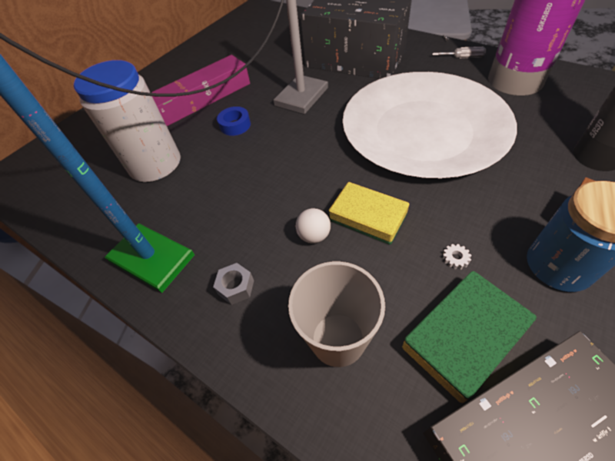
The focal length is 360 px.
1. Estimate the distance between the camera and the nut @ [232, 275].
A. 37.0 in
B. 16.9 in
B
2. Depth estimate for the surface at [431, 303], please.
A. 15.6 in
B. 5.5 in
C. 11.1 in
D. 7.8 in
A
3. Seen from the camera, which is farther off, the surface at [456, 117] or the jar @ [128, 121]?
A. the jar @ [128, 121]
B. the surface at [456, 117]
B
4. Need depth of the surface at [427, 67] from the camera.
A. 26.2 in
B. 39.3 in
A
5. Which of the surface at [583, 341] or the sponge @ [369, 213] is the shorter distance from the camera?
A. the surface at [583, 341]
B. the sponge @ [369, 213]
A
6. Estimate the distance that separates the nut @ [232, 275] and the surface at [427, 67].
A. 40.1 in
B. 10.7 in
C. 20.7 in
C
